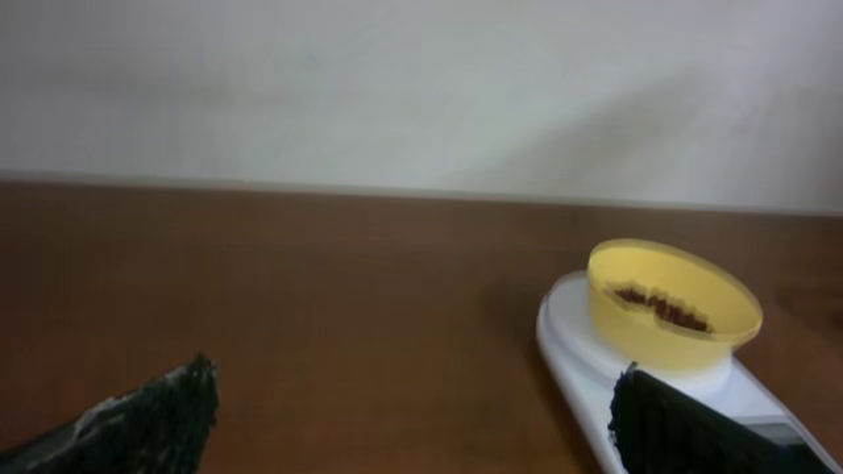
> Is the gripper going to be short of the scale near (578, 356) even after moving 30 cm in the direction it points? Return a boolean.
False
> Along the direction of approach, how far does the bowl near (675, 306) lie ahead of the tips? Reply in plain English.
The approach depth from the fingertips to the bowl near (675, 306) is about 23.1 cm.
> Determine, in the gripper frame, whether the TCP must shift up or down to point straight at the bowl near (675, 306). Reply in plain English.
In the end effector's frame, pointing straight at the bowl near (675, 306) requires the gripper to move down.
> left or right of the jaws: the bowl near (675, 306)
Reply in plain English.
The bowl near (675, 306) lies to the gripper's right.
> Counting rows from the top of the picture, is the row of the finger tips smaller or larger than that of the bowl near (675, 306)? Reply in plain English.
The row number is larger for the finger tips.
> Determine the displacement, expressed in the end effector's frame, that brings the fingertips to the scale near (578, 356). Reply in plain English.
Measured from the fingertips in the gripper's frame, the scale near (578, 356) lies 11.8 cm right, 14.9 cm down and 17.8 cm forward.
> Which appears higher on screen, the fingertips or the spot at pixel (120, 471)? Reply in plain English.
In the photo, the fingertips appear higher than the spot at pixel (120, 471).
